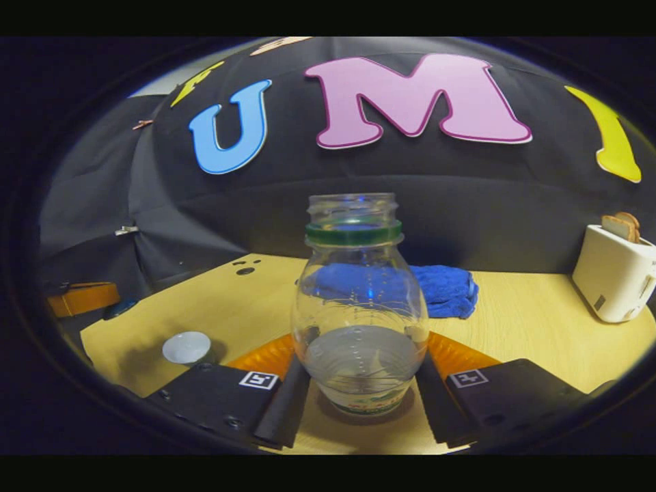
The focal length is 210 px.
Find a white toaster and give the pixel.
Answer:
[620,272]

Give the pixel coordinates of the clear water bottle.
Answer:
(360, 272)

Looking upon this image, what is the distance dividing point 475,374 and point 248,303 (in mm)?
418

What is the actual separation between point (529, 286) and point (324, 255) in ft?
1.430

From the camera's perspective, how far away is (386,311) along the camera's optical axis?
0.257 feet

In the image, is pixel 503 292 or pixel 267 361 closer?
pixel 267 361

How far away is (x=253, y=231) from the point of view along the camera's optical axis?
0.594 metres

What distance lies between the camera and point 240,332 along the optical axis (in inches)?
11.59

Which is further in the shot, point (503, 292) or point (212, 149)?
point (212, 149)

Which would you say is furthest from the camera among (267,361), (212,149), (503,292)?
(212,149)

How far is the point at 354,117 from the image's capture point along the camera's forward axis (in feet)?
0.979

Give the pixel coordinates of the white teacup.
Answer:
(186, 346)

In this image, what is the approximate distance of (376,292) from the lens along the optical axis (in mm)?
79

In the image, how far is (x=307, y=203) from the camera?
0.463 meters

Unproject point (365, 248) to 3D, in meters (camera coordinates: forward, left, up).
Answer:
(0.078, -0.014, -0.001)

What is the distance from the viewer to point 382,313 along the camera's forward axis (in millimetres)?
78

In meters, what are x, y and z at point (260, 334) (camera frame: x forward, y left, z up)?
(0.286, 0.114, -0.154)

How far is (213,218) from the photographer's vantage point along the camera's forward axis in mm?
590

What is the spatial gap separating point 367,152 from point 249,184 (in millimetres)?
309

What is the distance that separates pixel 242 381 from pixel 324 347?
0.045 meters
